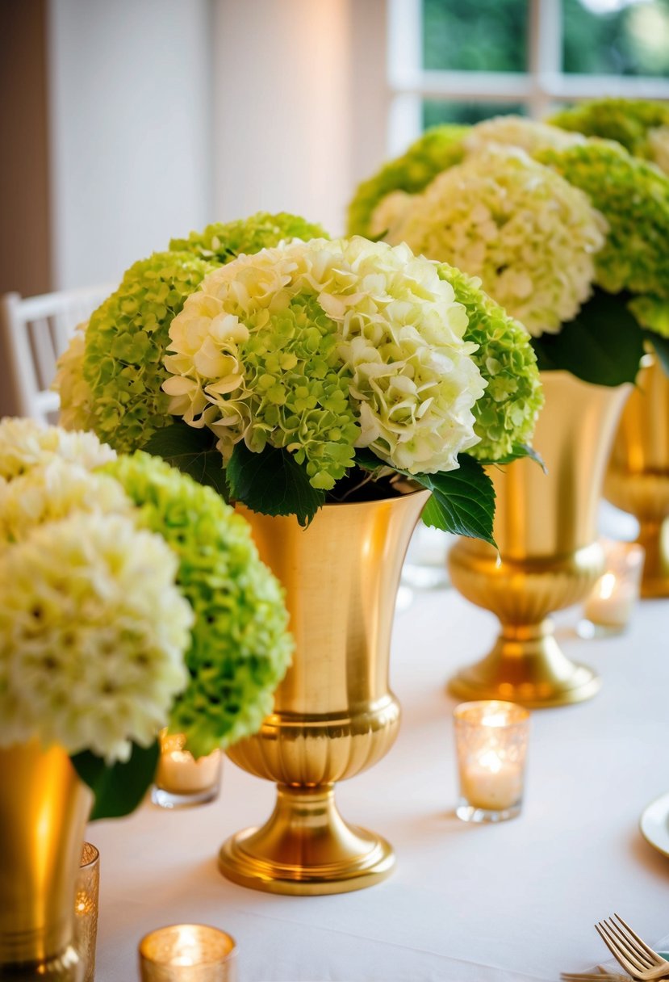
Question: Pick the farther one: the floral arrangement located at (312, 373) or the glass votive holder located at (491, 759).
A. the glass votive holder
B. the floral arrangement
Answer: A

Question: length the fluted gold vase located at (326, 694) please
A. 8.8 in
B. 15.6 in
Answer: A

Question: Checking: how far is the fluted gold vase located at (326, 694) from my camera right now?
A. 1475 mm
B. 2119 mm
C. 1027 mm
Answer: C

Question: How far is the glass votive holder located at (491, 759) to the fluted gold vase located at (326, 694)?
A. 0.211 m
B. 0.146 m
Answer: B

